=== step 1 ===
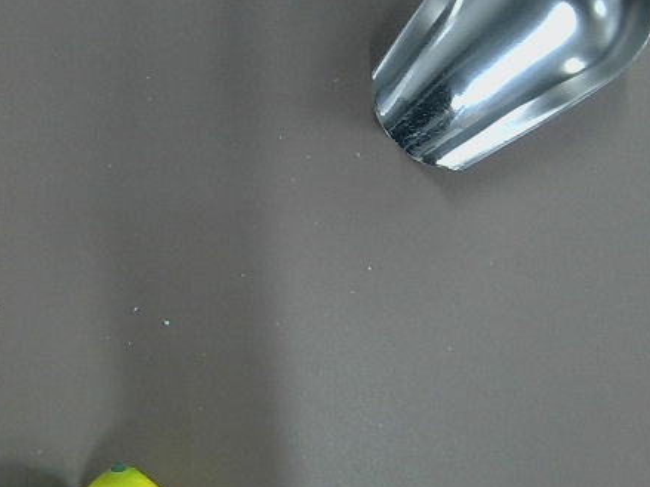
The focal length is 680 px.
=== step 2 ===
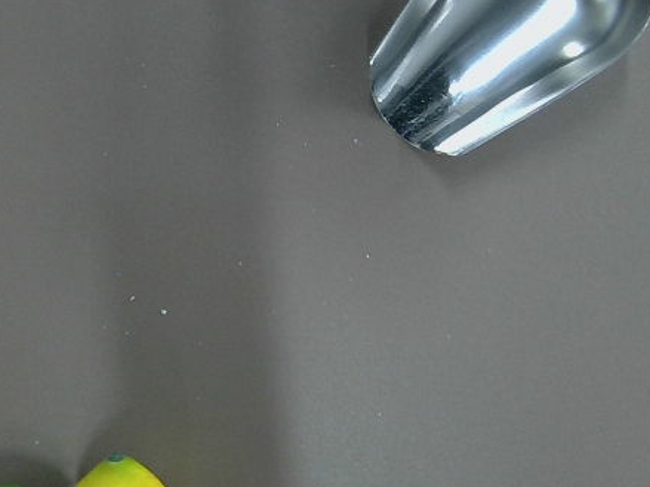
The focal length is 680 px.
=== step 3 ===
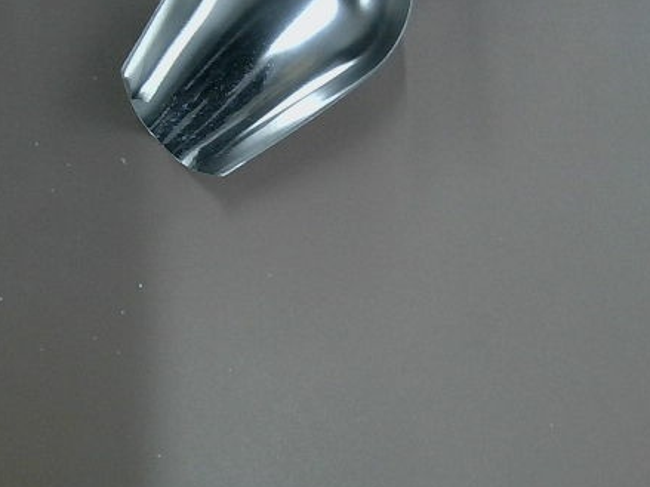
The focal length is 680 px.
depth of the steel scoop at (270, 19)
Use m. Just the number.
0.306

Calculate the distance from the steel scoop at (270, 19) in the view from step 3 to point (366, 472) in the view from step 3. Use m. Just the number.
0.226

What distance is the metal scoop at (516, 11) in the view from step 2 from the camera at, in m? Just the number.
0.340

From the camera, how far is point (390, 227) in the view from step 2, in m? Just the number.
0.373

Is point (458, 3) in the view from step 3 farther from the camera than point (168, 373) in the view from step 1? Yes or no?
No.

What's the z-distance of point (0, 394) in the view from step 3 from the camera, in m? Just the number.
0.337

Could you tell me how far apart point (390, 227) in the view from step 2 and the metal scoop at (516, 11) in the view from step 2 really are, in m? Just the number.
0.126

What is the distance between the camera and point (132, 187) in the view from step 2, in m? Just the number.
0.376

